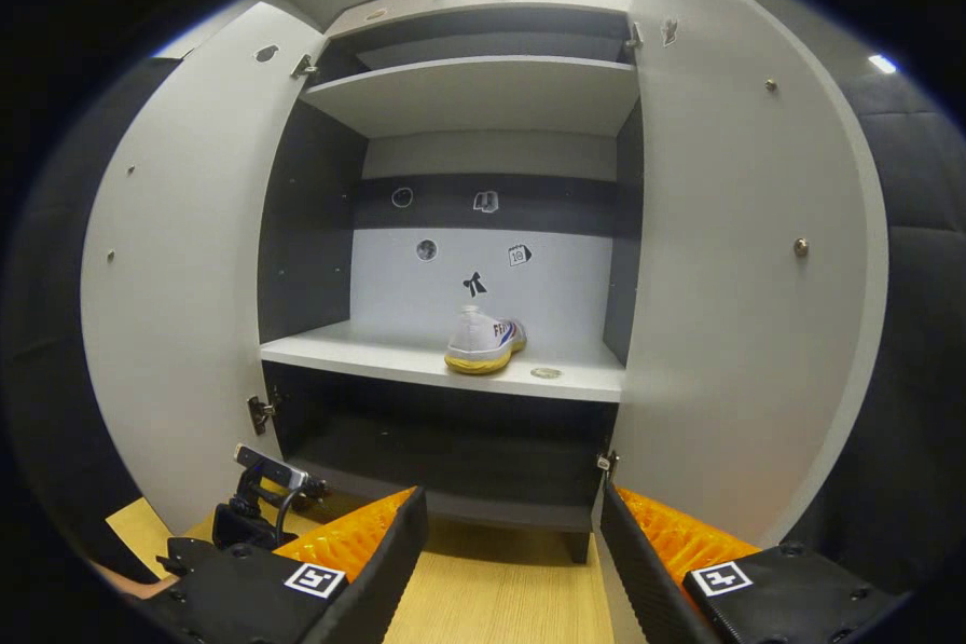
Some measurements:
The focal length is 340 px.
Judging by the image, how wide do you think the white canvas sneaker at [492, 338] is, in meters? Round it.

0.06 meters

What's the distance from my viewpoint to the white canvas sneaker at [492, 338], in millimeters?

347 millimeters

